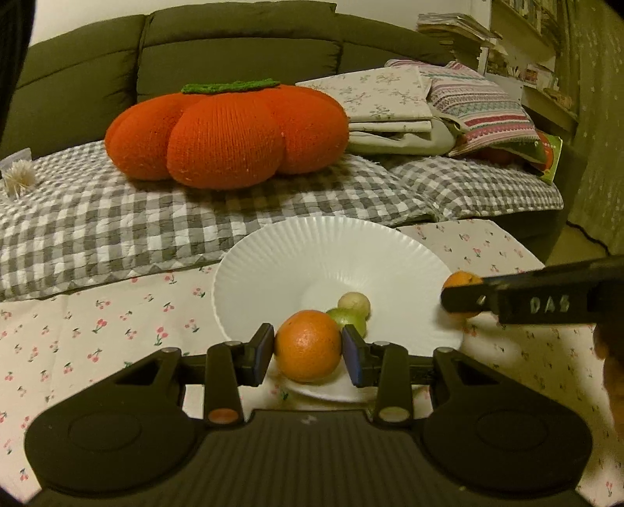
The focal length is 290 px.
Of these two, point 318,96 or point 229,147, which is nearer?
point 229,147

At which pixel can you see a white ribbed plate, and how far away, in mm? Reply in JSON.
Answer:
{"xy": [312, 254], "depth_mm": 300}

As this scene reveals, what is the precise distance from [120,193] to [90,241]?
0.242ft

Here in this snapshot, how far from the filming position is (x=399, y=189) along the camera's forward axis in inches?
16.07

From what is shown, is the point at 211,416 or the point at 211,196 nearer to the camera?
the point at 211,416

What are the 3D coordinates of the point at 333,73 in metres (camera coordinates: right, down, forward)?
(0.073, -0.549, 0.716)

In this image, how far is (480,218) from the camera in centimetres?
44.5

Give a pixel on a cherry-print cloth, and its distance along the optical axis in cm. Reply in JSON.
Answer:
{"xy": [117, 323], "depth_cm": 22.6}

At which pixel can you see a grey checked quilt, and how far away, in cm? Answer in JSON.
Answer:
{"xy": [156, 218], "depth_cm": 28.4}

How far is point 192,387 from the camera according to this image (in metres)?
0.187

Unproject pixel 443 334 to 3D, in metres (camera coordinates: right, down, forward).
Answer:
(0.106, 0.056, 0.206)

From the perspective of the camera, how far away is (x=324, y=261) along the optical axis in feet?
0.980

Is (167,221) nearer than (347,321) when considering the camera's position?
No

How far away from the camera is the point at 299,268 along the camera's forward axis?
28.8cm

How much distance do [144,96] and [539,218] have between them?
111.6 centimetres

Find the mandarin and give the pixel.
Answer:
[462,280]

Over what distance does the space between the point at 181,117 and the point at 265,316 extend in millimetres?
232

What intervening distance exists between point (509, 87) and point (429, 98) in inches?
37.39

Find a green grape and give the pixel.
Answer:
(347, 320)

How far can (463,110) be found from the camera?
51.6cm

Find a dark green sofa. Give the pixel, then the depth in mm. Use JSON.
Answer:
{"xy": [234, 43], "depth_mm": 615}

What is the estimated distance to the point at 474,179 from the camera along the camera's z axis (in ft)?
1.550

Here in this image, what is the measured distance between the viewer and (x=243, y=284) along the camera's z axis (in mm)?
242
